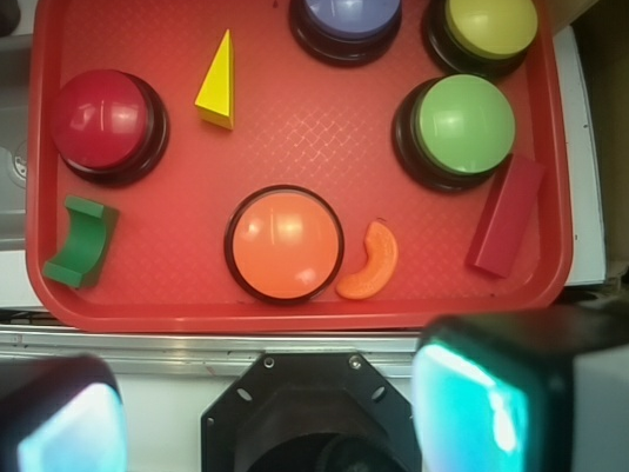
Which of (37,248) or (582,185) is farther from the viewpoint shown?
(582,185)

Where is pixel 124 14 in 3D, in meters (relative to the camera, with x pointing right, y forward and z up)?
(-0.151, 0.288, 0.178)

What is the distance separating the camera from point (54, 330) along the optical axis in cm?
26.7

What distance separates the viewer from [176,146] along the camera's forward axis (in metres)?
0.287

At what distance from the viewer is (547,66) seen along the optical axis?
315 mm

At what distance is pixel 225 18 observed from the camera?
0.298 meters

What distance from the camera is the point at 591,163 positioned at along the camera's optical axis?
13.47 inches

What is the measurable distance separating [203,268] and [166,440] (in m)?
0.132

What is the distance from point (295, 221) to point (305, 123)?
88mm

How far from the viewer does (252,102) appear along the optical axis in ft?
0.972

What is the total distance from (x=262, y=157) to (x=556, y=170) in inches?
9.07

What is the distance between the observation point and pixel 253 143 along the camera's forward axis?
0.966ft

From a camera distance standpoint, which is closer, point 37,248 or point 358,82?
point 37,248

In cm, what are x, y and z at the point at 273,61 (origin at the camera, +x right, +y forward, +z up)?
(-3.1, 30.1, 13.7)

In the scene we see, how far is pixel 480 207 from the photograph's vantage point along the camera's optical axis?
316 mm

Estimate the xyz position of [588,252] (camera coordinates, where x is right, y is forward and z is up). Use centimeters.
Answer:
(23.3, 33.6, -1.4)

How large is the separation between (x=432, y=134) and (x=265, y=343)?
192 mm

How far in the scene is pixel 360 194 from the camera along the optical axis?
0.995 feet

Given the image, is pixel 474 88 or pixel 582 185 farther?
pixel 582 185

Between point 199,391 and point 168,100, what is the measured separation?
0.222m

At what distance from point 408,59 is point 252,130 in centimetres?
13.8
